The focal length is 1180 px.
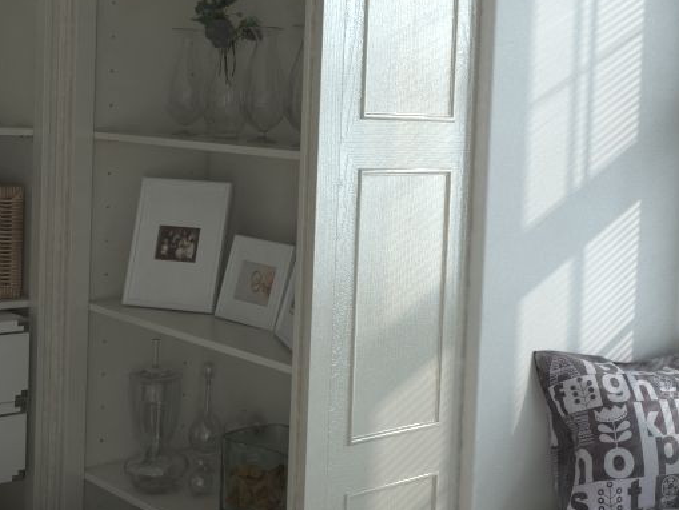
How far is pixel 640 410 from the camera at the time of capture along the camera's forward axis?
8.16ft

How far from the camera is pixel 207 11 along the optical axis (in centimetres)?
269

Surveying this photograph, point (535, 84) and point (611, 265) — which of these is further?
point (611, 265)

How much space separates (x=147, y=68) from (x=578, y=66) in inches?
42.4

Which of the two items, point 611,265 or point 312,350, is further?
point 611,265

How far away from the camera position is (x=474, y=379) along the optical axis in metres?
2.40

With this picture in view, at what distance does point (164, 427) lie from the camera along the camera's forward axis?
2.92 metres

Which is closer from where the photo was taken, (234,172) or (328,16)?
(328,16)

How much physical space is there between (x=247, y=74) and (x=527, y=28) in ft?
2.05

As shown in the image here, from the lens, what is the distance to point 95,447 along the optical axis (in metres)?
2.97

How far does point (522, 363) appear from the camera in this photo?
2474mm

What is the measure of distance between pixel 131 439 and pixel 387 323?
1.03 meters

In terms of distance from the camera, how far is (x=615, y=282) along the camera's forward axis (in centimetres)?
265

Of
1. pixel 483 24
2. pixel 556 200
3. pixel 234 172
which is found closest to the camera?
pixel 483 24

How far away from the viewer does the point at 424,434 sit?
2.36 meters

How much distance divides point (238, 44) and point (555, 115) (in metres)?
0.75

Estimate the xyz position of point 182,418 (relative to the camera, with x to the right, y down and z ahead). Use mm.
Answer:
(-401, 417, 3121)

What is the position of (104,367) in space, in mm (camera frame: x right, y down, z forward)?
(-567, 271, 2959)

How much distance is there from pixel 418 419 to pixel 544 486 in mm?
404

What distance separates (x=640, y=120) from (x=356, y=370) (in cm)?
93

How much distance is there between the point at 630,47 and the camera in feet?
8.48

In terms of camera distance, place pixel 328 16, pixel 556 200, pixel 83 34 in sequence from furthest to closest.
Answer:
1. pixel 83 34
2. pixel 556 200
3. pixel 328 16

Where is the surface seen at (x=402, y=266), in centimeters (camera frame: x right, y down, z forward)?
(12, 2, 227)
